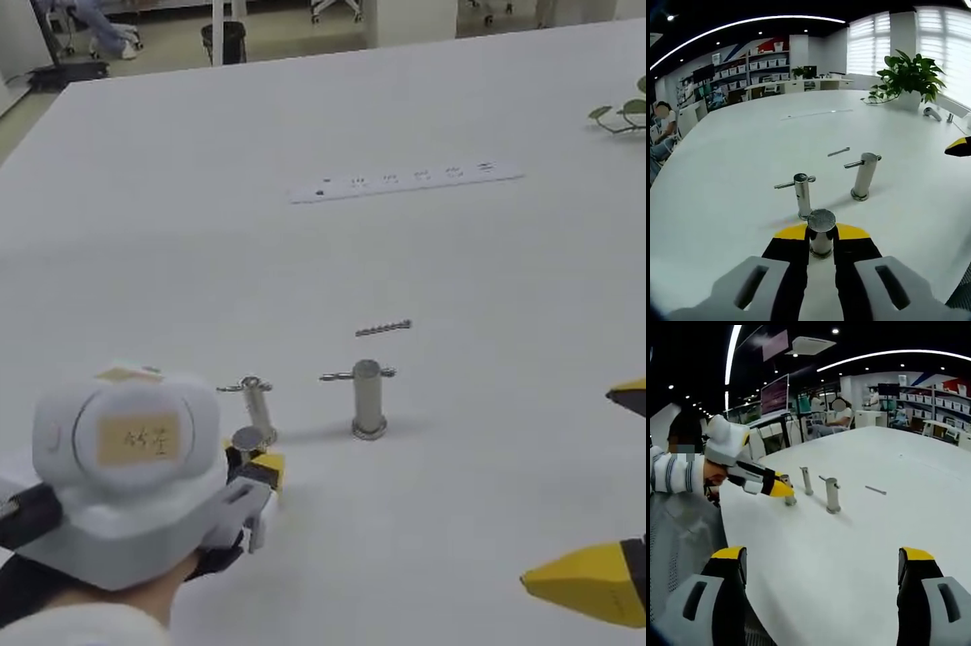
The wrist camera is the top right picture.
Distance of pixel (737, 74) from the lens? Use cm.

371.0 cm

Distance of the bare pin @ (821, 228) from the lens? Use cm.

8.9 cm

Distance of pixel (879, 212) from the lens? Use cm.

15.8 cm

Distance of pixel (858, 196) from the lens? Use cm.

17.8 cm

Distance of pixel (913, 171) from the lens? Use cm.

21.8 cm

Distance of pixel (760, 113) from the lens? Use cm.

54.7 cm

